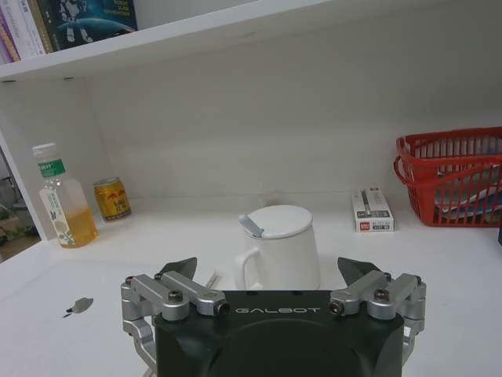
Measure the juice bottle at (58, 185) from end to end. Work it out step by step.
Physical size ≈ 20.1 cm
Edges: (42, 145), (82, 245)
Size in pixels = sqrt((82 - 42)^2 + (245 - 145)^2) = 108 px
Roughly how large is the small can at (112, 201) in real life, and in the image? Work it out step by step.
Physical size ≈ 9.4 cm
Edges: (105, 179), (118, 218)
Size in pixels = sqrt((118 - 105)^2 + (218 - 179)^2) = 41 px
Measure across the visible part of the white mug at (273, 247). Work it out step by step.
Physical size ≈ 8.2 cm
Edges: (245, 247), (315, 247)
Size in pixels = 315 - 245 = 70 px
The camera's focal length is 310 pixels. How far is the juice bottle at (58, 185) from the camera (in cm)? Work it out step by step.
Depth = focal length * physical size / size in pixels = 310 * 20.1 / 108 = 57.7 cm
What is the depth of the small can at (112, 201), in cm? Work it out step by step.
Depth = focal length * physical size / size in pixels = 310 * 9.4 / 41 = 71.1 cm
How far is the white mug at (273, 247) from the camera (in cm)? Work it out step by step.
Depth = focal length * physical size / size in pixels = 310 * 8.2 / 70 = 36.3 cm
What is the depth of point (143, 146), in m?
0.779
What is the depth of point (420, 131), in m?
0.577
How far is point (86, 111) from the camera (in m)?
0.767
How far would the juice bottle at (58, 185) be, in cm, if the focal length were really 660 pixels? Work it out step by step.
Depth = focal length * physical size / size in pixels = 660 * 20.1 / 108 = 122.8 cm
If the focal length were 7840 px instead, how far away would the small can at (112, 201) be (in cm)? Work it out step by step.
Depth = focal length * physical size / size in pixels = 7840 * 9.4 / 41 = 1797.5 cm
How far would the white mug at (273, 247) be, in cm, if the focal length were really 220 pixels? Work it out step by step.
Depth = focal length * physical size / size in pixels = 220 * 8.2 / 70 = 25.8 cm
